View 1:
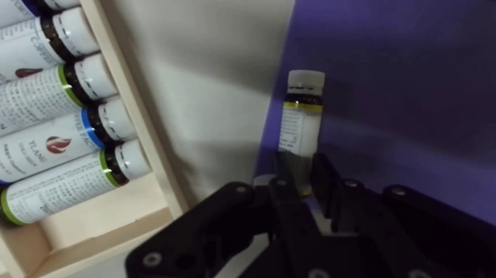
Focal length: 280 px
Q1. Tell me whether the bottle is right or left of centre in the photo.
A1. left

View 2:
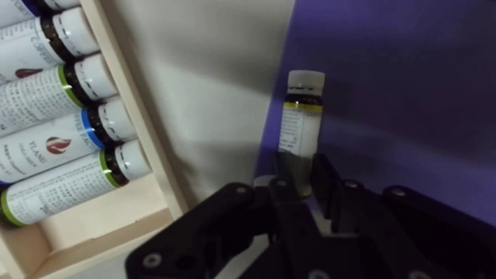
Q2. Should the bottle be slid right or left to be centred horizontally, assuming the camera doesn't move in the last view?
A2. right

